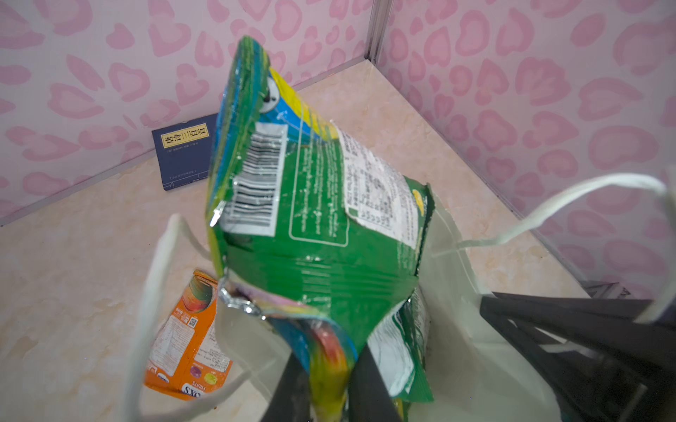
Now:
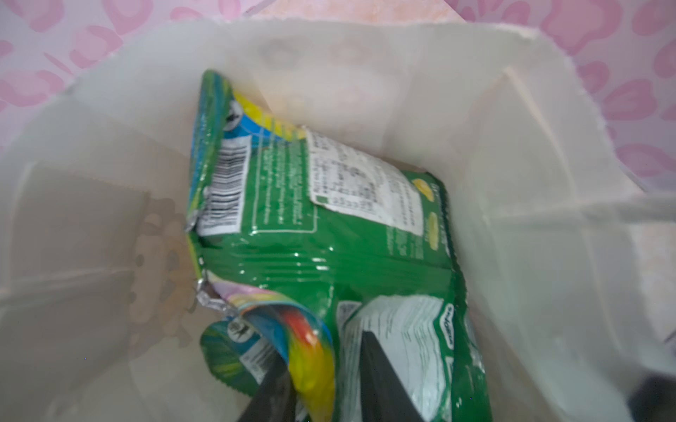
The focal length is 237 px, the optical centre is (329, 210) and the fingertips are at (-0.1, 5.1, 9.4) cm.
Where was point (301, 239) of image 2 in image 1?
[335, 253]
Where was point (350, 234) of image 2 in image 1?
[373, 250]
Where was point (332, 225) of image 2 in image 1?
[360, 240]
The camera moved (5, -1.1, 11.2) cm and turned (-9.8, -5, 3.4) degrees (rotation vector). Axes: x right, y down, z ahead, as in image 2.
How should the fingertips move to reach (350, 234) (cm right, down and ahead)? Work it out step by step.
In image 1: (373, 250)
Lens distortion: small
Without the rotation = (373, 250) rotated by (9.8, 5, -3.4) degrees = (395, 206)
Disparity in x = 395 − 350 = 45 px
Pixels from centre = 395 − 329 = 66 px
Depth = (focal length × move right − pixels from centre × move ahead) / disparity = (237 × 5 − 66 × 11.2) / 45 = (1185 − 739.2) / 45 = 445.8 / 45 = 9.9 cm
Right of the camera = (x − centre x) × depth / focal length = (350 − 329) × 9.9 / 237 = 0.9 cm
Down from the camera = (y − centre y) × depth / focal length = (234 − 210) × 9.9 / 237 = 1.0 cm
Offset = (right, down, depth) − fingertips = (0.9, 1.0, 9.9) − (-0.1, 5.1, 9.4) = (1.0, -4.1, 0.5) cm
Would the fingertips close on that exact spot? no
